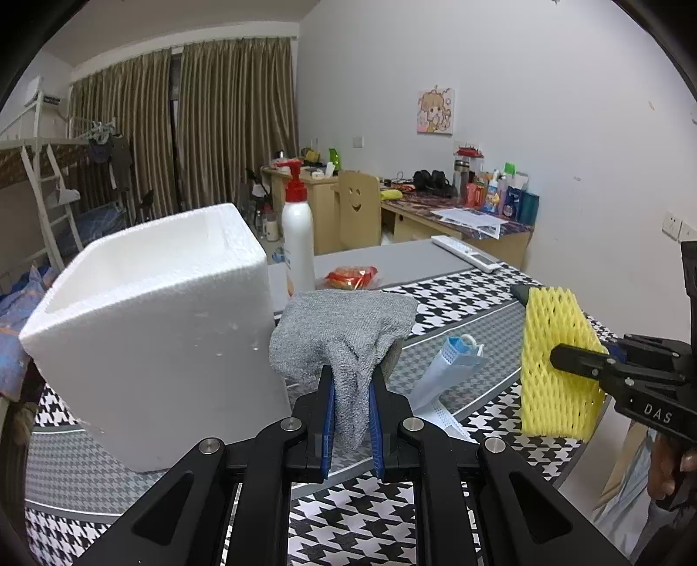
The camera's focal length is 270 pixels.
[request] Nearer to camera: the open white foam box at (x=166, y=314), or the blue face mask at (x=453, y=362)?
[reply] the open white foam box
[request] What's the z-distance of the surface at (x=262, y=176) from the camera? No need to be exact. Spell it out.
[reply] three hundred three centimetres
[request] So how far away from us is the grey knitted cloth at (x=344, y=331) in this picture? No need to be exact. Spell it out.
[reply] twelve centimetres
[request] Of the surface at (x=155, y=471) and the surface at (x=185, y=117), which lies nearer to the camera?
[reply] the surface at (x=155, y=471)
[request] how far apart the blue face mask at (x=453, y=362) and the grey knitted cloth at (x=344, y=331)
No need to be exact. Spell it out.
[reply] ten centimetres
